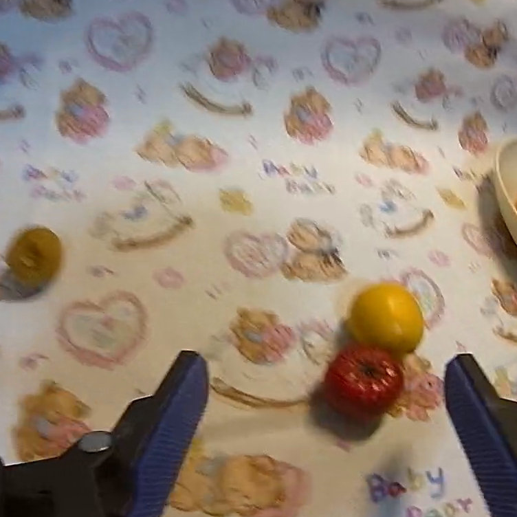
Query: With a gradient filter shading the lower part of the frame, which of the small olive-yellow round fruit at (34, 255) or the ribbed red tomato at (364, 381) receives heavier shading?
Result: The ribbed red tomato
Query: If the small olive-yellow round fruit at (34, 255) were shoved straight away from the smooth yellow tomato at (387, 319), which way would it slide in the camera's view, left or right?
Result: Left
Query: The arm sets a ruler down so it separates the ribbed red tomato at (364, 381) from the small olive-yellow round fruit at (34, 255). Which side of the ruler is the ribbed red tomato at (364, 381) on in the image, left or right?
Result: Right
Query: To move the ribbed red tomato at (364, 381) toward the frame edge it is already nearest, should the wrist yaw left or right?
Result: Left
